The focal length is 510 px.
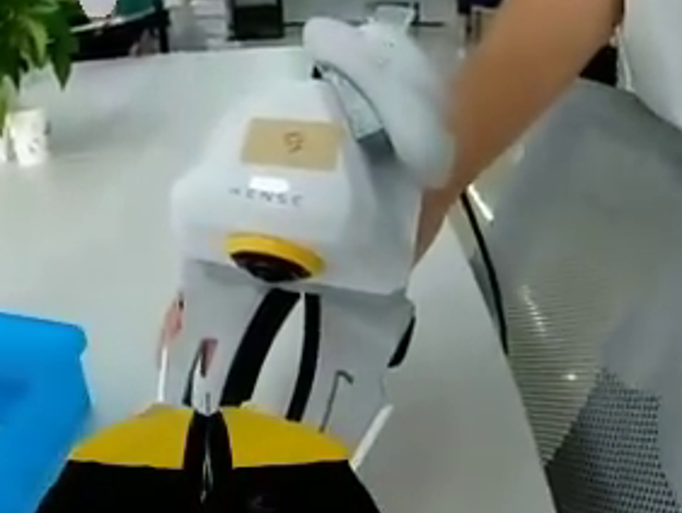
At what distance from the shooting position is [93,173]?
57.4 centimetres

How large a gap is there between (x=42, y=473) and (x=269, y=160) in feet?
0.627

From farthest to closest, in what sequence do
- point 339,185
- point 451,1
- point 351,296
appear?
point 451,1 → point 351,296 → point 339,185

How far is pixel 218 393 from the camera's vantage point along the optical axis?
0.182m

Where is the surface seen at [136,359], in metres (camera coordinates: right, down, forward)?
(-0.123, 0.067, 0.294)

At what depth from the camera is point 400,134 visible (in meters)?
0.140

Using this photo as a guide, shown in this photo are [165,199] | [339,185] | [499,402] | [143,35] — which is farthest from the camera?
[143,35]

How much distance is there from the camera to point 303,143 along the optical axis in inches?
5.31

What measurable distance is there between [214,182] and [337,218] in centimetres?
3.5

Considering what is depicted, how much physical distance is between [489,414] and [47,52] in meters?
0.643

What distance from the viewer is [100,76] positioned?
1270 millimetres

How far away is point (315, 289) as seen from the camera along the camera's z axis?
18.4cm

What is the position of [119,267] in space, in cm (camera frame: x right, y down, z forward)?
(-17.8, 1.2, 38.7)

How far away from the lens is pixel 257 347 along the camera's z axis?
19.3cm

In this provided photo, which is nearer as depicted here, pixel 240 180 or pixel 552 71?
pixel 240 180

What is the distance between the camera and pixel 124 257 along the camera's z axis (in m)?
0.402

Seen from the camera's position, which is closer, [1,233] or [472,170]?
[472,170]

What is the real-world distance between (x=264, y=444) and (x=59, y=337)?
18.3cm

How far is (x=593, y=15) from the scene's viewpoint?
0.251 meters

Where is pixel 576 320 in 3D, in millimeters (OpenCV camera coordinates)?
(154, 45, 304)

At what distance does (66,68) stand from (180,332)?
0.608 meters

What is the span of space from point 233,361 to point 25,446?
0.354 feet

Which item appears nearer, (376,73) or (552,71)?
(376,73)
